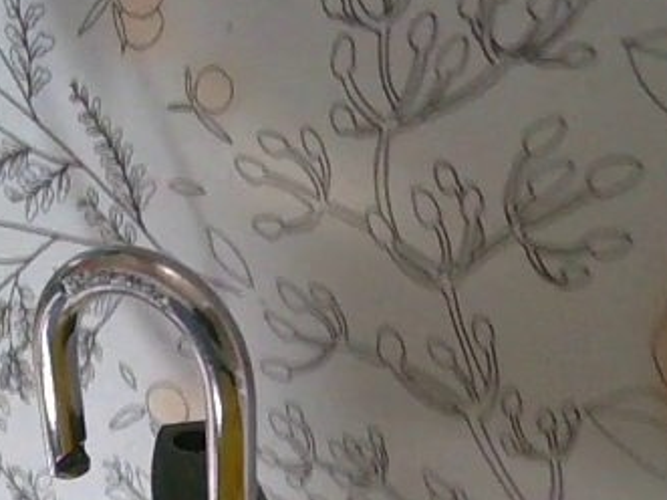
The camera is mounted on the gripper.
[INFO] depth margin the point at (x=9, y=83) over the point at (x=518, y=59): 1.2 inches
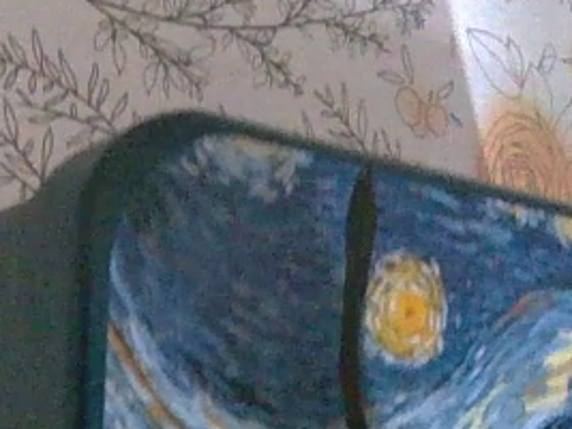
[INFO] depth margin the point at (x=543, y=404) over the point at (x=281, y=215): 0.9 inches
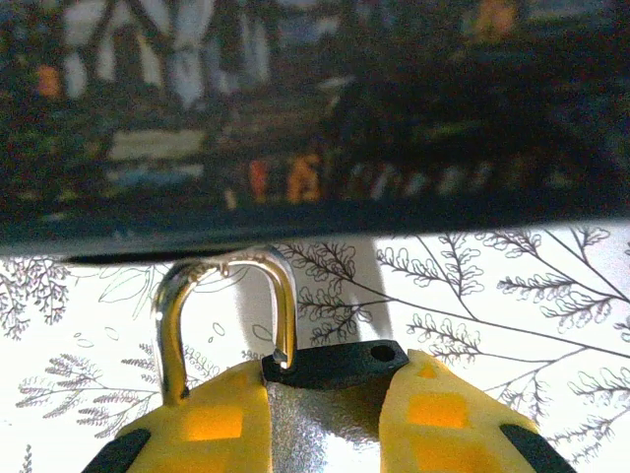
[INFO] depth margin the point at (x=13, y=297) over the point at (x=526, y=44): 1.2 inches
